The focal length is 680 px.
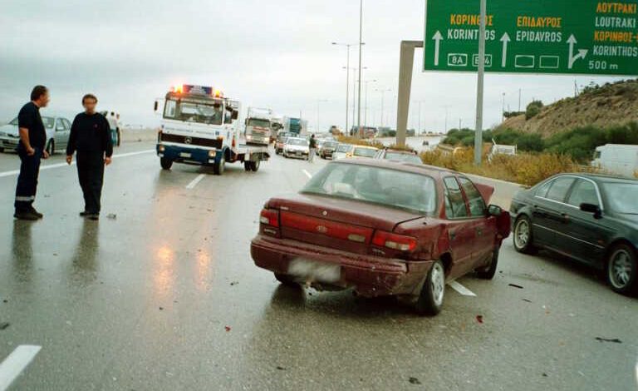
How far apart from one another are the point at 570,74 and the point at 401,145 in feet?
41.5

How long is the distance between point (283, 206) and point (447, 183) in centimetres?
187

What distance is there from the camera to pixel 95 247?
8.62 m

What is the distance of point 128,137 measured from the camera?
48.7 metres

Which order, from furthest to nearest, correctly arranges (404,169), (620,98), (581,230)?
(620,98), (581,230), (404,169)

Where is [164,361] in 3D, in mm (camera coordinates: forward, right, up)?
(4621, -1056, -1129)

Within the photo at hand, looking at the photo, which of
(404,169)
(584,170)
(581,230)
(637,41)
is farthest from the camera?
(637,41)

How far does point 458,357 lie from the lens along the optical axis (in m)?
5.20

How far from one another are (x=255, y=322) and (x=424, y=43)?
2000cm

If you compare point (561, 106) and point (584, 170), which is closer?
point (584, 170)

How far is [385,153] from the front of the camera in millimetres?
23406

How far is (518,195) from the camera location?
1180 centimetres

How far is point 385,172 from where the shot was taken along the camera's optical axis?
707 centimetres

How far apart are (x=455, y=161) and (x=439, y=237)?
22613 millimetres

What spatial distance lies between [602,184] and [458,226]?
378 centimetres

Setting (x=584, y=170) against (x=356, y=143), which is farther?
(x=356, y=143)

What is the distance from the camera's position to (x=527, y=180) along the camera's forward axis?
1892cm

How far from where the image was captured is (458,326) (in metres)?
6.16

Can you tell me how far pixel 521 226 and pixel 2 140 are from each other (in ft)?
67.5

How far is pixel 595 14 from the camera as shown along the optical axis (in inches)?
934

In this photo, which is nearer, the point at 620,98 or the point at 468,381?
the point at 468,381

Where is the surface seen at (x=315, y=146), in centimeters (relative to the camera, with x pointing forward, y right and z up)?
(4425, -24, 317)

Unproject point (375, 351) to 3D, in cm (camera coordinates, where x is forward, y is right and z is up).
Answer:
(521, 44, -120)
